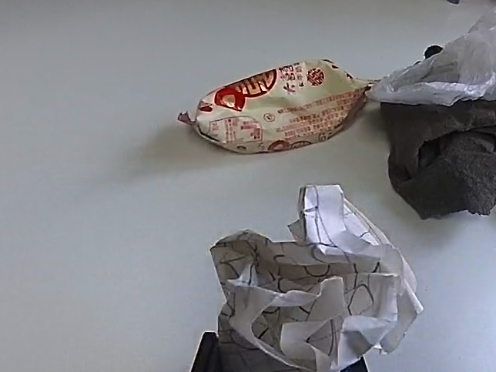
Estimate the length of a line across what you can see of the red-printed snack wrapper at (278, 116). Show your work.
True size ≈ 4.4 cm
Endpoints: (265, 70), (288, 150)
Size in pixels = √((288 − 265)² + (150 − 70)²) = 83 px
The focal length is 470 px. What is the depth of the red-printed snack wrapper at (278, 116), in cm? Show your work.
Distance = focal length × true size / size in pixels = 470 × 4.4 / 83 = 24.9 cm
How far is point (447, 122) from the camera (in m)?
0.22
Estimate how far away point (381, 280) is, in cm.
9.3
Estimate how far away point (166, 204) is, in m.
0.22
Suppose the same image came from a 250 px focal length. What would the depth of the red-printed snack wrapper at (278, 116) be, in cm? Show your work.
Distance = focal length × true size / size in pixels = 250 × 4.4 / 83 = 13.3 cm
